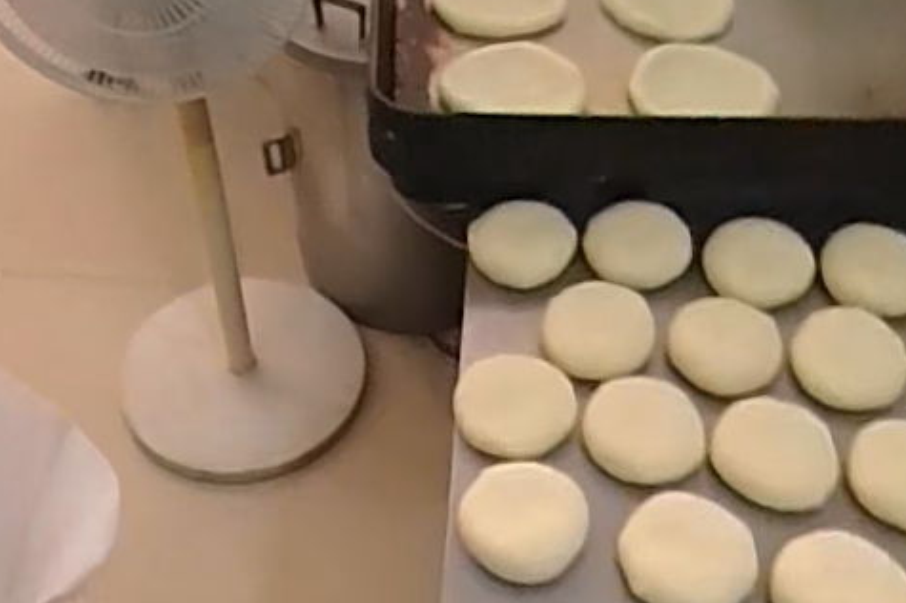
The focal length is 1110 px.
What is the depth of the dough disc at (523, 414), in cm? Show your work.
Edges: (453, 407), (578, 407)
Real size ≈ 7.4 cm
Size in pixels = 578 - 453 = 125 px
Depth = focal length × real size / size in pixels = 1110 × 7.4 / 125 = 65.7 cm
